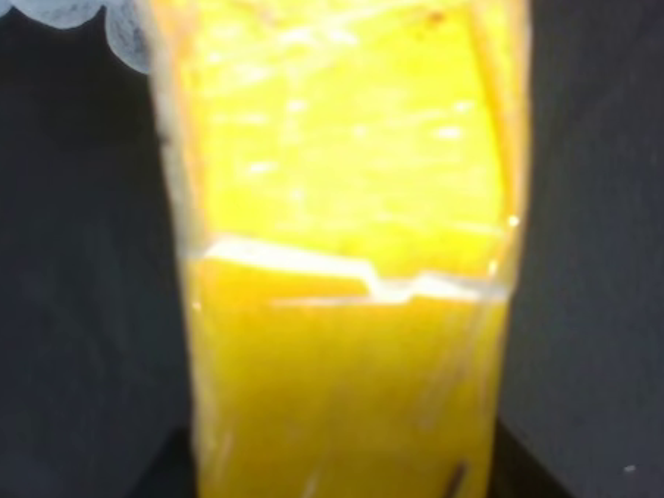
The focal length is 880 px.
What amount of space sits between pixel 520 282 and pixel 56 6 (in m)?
0.173

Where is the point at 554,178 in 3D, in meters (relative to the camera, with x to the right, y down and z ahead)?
(0.071, -0.022, 0.285)

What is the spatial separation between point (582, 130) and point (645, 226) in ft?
0.135

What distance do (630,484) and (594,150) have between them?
0.422ft

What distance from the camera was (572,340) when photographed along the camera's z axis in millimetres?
307

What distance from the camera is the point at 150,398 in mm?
300

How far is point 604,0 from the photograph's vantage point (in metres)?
0.268

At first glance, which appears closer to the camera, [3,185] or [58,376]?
[3,185]

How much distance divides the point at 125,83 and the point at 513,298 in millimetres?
144

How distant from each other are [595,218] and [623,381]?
0.205ft

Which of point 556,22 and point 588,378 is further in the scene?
point 588,378

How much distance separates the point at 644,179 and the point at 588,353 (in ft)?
0.205

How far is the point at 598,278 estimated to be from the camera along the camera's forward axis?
30.0cm

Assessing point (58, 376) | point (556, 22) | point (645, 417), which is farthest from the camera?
point (645, 417)

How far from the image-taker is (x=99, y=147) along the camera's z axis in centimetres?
26.8

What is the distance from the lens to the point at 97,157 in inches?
10.59

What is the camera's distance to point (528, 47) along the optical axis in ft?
0.857

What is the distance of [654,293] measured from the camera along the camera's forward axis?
305mm

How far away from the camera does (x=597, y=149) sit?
284 millimetres

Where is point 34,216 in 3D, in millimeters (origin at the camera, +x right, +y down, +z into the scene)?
(-93, -10, 274)

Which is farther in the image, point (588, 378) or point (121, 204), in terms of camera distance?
point (588, 378)

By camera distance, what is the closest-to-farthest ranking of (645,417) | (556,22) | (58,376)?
1. (556,22)
2. (58,376)
3. (645,417)

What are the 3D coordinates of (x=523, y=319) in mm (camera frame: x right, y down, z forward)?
(64, 24, 302)
